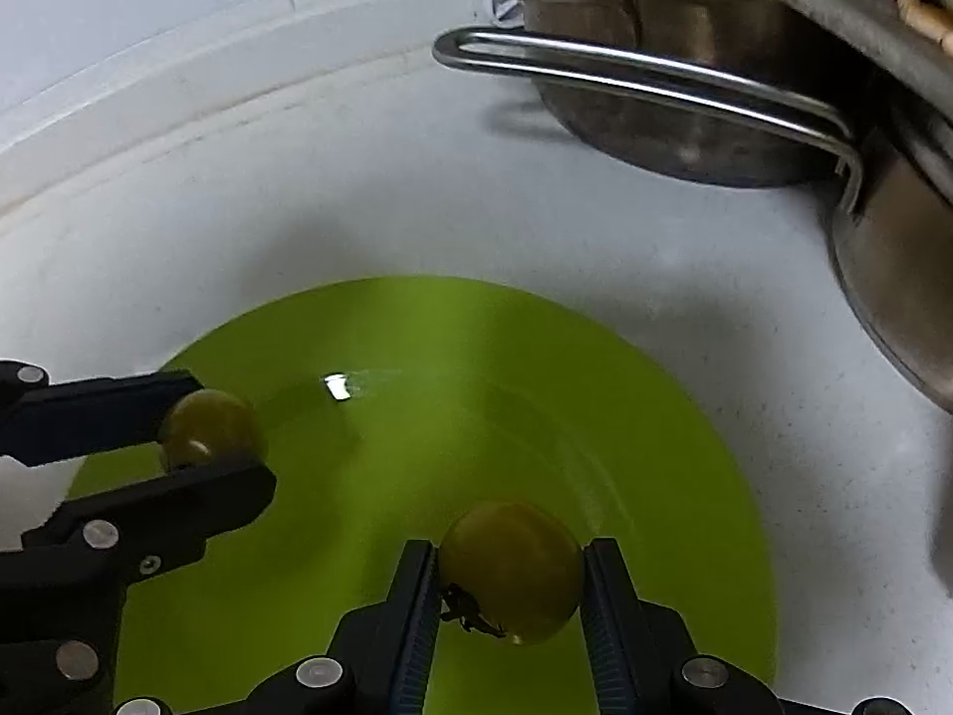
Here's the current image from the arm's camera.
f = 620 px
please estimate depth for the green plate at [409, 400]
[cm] 19.8 centimetres
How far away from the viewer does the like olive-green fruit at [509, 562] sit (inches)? 4.2 inches
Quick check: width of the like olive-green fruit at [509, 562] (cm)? 2.6 centimetres
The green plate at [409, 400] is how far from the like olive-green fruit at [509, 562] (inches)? 3.9 inches
